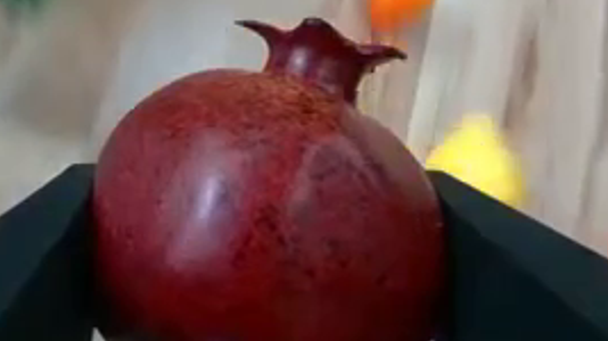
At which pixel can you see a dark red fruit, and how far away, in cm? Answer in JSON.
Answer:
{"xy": [272, 239], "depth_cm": 8.0}

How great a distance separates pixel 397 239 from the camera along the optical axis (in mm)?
87

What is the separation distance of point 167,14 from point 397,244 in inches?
9.74

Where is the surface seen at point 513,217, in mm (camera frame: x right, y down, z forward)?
(25, 5, 95)

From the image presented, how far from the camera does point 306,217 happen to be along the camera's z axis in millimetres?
82

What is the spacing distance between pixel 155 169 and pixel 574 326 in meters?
0.046

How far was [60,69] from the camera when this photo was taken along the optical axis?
0.964ft

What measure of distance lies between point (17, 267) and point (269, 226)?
2.7 cm

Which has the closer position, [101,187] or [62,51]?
[101,187]

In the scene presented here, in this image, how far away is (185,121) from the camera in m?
0.088

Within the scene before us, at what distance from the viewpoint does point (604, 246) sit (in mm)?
366

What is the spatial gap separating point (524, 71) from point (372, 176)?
29.9 cm

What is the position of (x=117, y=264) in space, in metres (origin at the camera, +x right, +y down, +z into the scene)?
(-0.022, 0.011, 0.086)

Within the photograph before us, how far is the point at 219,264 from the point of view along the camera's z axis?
3.15 inches

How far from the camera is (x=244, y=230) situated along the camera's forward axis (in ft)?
0.263

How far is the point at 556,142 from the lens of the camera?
0.366 meters

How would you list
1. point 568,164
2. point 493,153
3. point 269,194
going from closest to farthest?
point 269,194, point 493,153, point 568,164

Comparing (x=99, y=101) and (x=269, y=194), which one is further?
(x=99, y=101)
